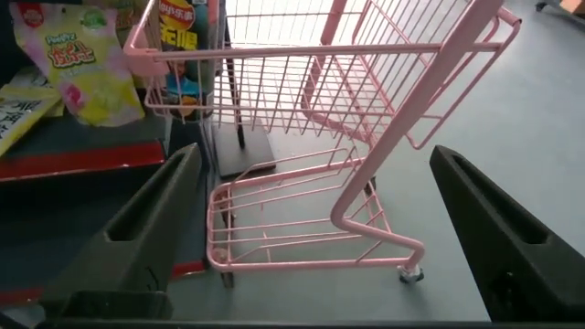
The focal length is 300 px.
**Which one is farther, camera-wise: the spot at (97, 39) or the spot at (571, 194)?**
The spot at (571, 194).

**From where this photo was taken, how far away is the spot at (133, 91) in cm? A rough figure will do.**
Approximately 55 cm.

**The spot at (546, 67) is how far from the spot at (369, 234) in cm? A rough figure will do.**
Approximately 198 cm.

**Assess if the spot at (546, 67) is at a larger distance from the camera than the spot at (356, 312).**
Yes.

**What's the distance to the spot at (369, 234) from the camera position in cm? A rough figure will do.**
Approximately 66 cm.

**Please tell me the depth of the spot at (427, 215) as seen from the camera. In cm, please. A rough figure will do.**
Approximately 111 cm.

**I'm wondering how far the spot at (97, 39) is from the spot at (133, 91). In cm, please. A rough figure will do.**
Approximately 10 cm.

